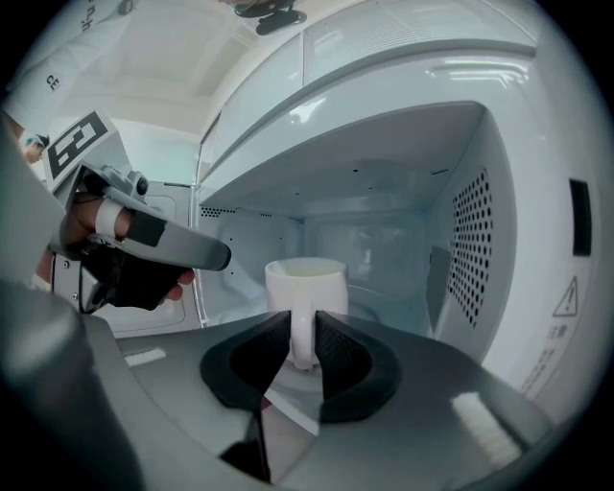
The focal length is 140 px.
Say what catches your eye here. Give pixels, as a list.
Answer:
- cup [307, 286]
- microwave [499, 239]

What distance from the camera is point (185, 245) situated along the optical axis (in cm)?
8.6

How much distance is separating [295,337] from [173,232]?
11.5 cm

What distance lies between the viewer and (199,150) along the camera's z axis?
1927 mm

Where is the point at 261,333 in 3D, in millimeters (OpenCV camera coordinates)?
(-24, 47, 66)

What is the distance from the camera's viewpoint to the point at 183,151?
1.739 meters

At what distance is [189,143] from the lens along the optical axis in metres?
1.768

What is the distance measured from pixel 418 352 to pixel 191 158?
3100 millimetres

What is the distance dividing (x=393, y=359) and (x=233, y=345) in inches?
2.63

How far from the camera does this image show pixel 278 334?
0.082 m

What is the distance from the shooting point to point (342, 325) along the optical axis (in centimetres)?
7.5

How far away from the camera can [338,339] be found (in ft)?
0.234

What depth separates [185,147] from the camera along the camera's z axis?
1739 millimetres

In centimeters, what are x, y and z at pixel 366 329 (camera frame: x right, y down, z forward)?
(3.1, 4.6, 6.7)
